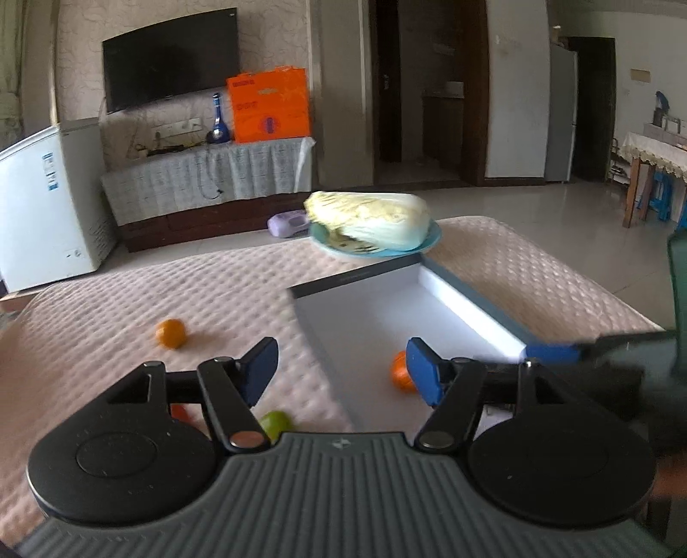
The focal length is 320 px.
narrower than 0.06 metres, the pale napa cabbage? nope
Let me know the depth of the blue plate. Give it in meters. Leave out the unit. 0.504
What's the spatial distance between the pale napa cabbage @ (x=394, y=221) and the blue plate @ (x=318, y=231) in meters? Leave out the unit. 0.127
